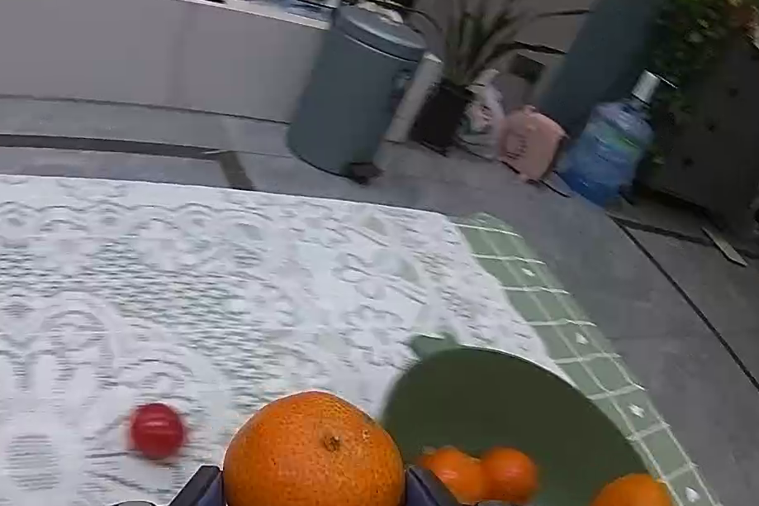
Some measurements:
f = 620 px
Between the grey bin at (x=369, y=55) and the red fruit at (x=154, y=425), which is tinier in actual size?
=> red fruit
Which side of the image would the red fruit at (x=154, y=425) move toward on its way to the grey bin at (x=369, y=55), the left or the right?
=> right
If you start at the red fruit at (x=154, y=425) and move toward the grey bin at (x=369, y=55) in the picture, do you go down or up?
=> up
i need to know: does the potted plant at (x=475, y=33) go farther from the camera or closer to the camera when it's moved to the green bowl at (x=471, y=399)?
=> closer
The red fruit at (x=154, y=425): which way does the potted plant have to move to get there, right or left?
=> left
